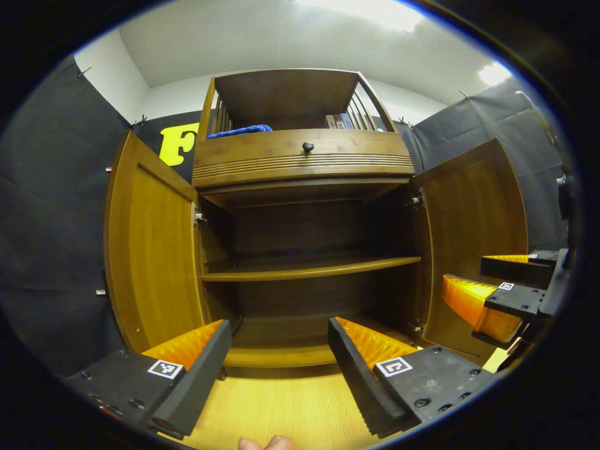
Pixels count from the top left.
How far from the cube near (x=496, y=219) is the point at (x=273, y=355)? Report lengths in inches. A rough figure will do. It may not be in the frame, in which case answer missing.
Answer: missing
Do you see a brown wooden shoe cabinet anywhere? True or false?
Answer: True
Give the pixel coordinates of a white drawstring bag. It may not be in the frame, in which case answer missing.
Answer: missing
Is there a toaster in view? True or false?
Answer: False
Camera distance of the point at (x=437, y=202)? Report lengths in inches. A rough figure will do.
Answer: Approximately 14 inches
At what distance from the camera does the blue cloth appear? Report lengths in inches. A rough figure will do. It may not be in the frame, in which case answer missing.
Answer: Approximately 19 inches
Which is closest to the camera between the point at (x=306, y=117) and the point at (x=342, y=150)?
Answer: The point at (x=342, y=150)
